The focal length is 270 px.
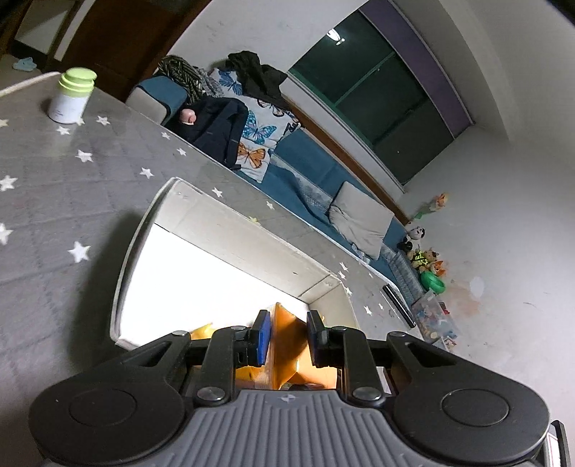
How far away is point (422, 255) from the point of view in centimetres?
241.1

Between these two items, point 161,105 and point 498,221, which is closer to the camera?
point 161,105

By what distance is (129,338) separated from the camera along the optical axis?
0.123m

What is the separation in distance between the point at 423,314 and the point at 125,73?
10.038 feet

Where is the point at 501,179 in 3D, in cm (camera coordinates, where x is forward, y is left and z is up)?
(202.5, -217.5, 75.7)

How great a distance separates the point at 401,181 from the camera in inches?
119.94

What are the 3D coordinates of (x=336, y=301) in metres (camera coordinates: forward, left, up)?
(0.388, -0.070, -0.073)

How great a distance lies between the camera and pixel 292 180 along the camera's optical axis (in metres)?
1.884

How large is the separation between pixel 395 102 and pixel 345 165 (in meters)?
1.064

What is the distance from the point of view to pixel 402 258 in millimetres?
2408

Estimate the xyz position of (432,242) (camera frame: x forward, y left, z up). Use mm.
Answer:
(2445, -1457, 110)

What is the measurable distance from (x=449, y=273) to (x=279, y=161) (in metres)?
1.811

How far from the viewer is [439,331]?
179.6 centimetres

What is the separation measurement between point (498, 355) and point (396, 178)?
2213mm

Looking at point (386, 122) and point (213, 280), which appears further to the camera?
point (386, 122)

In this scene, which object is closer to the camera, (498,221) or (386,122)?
(498,221)

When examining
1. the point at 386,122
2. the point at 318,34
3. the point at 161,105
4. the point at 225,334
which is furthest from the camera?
the point at 386,122

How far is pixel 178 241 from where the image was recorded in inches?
11.67

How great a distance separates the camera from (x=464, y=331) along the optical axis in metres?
1.839

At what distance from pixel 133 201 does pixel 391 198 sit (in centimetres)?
292.1

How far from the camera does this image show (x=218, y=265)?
1.059 ft

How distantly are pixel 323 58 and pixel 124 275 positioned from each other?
8.809 feet

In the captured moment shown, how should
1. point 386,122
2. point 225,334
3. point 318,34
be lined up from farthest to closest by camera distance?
point 386,122 → point 318,34 → point 225,334
